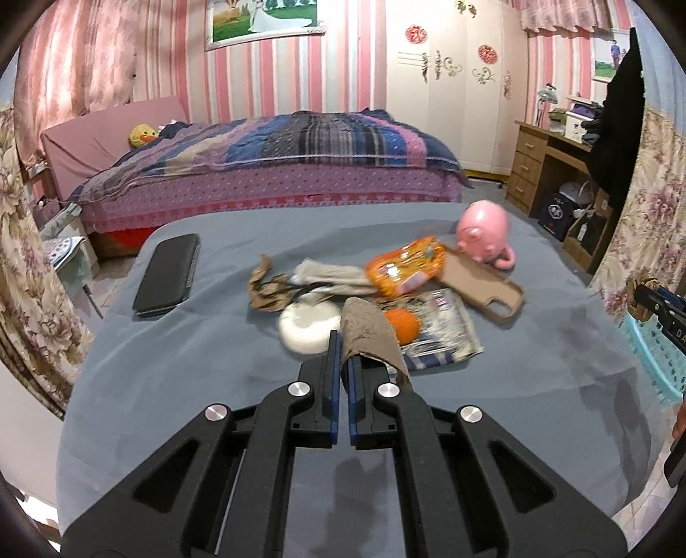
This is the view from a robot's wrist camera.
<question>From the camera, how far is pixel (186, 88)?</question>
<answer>Looks like 209.5 cm.</answer>
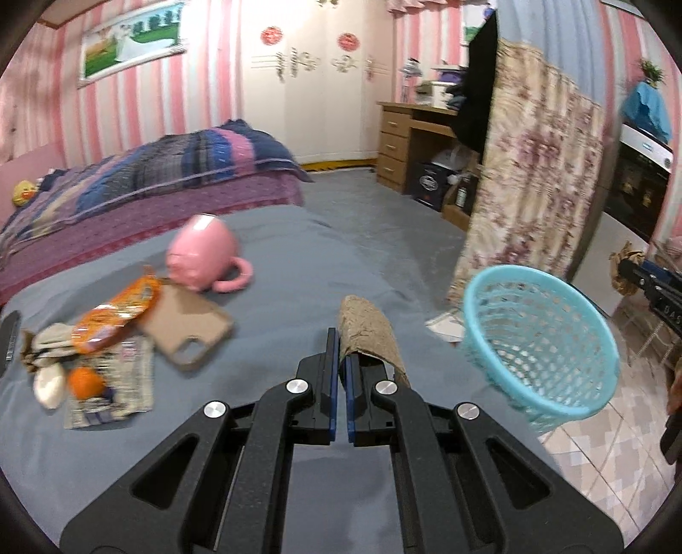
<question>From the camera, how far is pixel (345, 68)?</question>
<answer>Looks like 200.6 cm.</answer>
